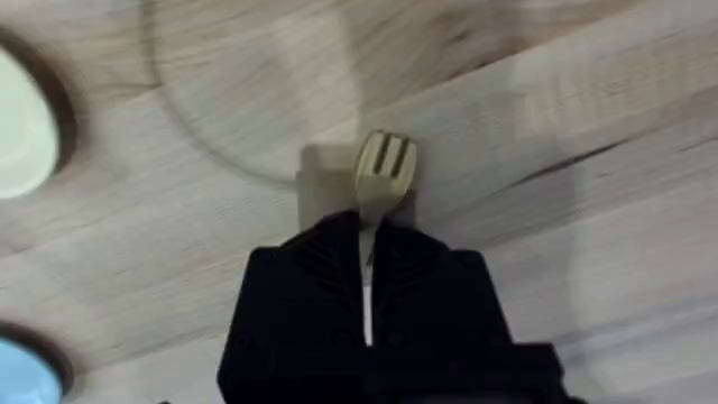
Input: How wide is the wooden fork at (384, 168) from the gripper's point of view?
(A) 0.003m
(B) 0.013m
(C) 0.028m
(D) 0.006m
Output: (C) 0.028m
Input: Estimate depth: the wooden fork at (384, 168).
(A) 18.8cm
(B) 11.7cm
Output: (A) 18.8cm
